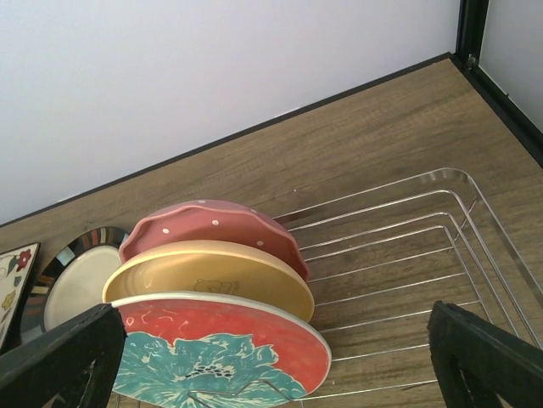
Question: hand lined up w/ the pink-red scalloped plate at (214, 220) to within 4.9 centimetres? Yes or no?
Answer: No.

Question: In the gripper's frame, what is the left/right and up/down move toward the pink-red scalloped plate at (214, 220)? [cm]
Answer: Left by 5.6 centimetres, down by 7.4 centimetres.

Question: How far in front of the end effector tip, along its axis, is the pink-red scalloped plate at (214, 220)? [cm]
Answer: 20.2 centimetres.

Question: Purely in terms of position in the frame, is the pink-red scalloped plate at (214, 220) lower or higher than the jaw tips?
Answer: Higher.

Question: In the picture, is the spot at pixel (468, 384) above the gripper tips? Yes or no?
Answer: No.

